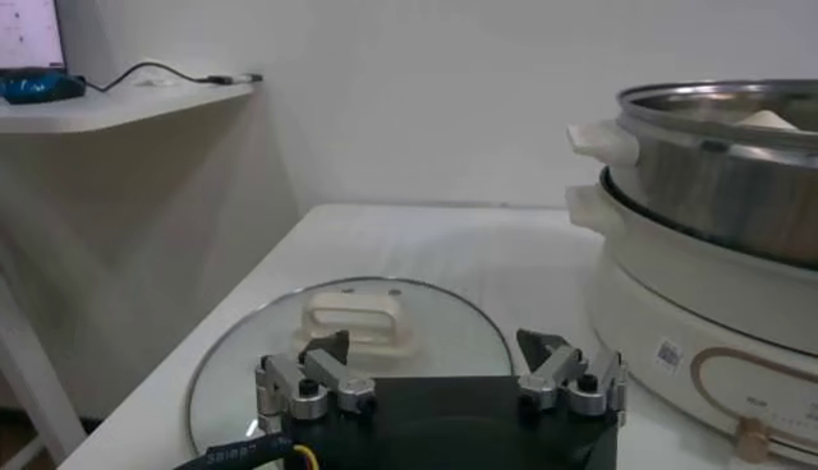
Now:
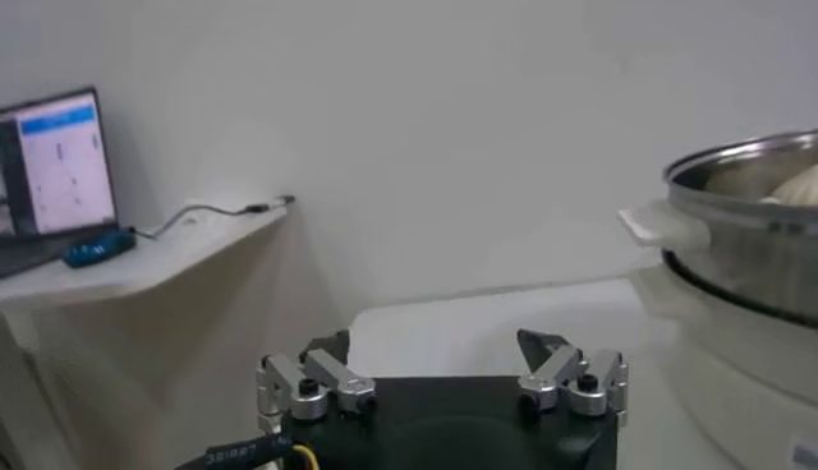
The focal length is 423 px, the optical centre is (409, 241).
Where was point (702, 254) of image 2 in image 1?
[629, 170]
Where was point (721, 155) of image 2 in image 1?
[675, 91]
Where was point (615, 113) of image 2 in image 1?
[599, 40]
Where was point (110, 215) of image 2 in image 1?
[58, 61]
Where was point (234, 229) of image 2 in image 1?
[195, 95]
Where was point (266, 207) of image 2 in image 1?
[230, 80]
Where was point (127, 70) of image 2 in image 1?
out of view
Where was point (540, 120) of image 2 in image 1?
[523, 35]
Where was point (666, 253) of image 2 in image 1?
[604, 174]
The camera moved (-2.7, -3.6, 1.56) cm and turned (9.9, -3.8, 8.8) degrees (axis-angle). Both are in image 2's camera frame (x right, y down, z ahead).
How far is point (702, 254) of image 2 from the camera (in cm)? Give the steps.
Match in image 1: (629, 170)
Lens distortion: small
Corrected for the turn = (629, 170) rotated by (-9.9, 3.8, -8.8) degrees = (653, 207)
Shift in x = 653 - 702 = -49 px
Pixels from centre = 653 - 409 = 244 px
Depth = (focal length * move right - pixels from centre * move ahead) / shift = (423 * (-2.7) - 244 * 1.56) / (-49) = (-1142.1 - 380.64) / (-49) = -1522.74 / (-49) = 31.1 cm
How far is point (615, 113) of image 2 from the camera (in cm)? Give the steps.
Match in image 1: (599, 40)
Lens distortion: small
Corrected for the turn = (599, 40) rotated by (-9.9, 3.8, -8.8) degrees = (592, 92)
Shift in x = 592 - 615 = -23 px
Pixels from centre = 592 - 409 = 183 px
Depth = (focal length * move right - pixels from centre * move ahead) / shift = (423 * (-2.7) - 183 * 1.56) / (-23) = (-1142.1 - 285.48) / (-23) = -1427.58 / (-23) = 62.1 cm
